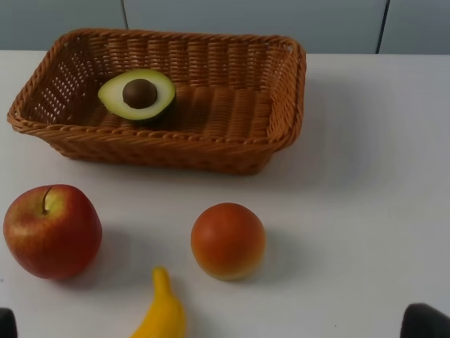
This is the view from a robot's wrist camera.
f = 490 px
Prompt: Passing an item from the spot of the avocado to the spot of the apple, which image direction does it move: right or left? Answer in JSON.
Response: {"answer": "left"}

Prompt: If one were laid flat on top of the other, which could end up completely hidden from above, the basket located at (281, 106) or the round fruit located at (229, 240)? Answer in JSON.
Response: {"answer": "the round fruit"}

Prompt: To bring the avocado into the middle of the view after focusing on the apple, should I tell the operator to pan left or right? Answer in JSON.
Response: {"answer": "right"}

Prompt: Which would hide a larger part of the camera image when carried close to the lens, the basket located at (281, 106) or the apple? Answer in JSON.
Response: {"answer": "the basket"}

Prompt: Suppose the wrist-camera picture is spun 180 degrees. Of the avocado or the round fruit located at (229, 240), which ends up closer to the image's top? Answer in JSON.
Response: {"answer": "the round fruit"}

